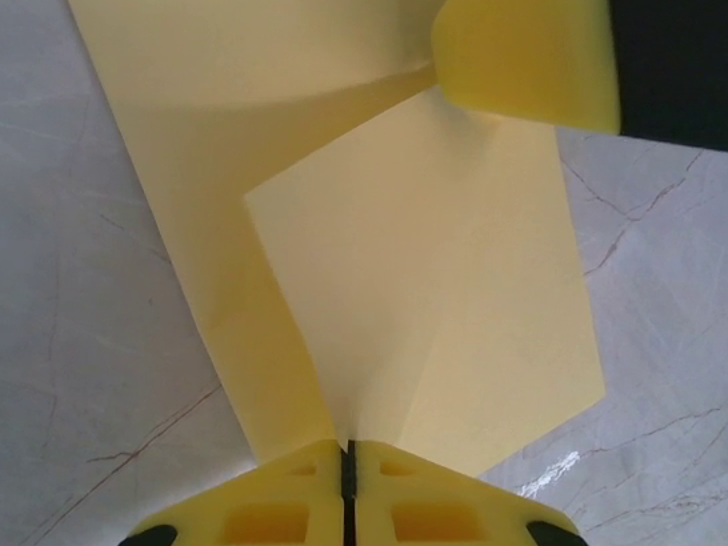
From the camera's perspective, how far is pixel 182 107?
93mm

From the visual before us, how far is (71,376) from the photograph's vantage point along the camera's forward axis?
0.295 ft

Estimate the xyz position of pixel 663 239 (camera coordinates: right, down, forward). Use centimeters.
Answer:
(8.5, -1.0, 15.2)

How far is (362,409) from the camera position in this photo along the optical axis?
114 millimetres

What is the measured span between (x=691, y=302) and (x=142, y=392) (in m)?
0.15

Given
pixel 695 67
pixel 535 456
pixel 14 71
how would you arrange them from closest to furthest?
1. pixel 695 67
2. pixel 14 71
3. pixel 535 456

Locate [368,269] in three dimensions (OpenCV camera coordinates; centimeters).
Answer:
(0.1, -0.1, 11.1)

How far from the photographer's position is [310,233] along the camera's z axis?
0.344 ft

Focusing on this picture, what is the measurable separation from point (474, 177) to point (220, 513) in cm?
8.7

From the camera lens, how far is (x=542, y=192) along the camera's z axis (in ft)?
0.43

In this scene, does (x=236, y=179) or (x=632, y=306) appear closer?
(x=236, y=179)

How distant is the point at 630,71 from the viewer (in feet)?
0.21

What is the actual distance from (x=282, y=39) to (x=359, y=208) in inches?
1.42

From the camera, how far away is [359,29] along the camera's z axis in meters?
0.10

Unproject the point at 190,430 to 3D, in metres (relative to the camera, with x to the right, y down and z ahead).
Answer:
(-0.034, 0.031, 0.100)

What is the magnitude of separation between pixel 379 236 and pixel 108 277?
0.05 m

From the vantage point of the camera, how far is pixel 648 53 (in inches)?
2.43

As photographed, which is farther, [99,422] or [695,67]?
[99,422]

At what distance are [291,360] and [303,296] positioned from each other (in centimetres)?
1.3

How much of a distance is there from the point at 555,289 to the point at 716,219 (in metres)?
0.07

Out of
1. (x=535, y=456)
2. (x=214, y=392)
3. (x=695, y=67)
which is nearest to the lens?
(x=695, y=67)

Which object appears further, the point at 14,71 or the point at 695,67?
the point at 14,71

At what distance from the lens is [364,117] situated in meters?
0.11
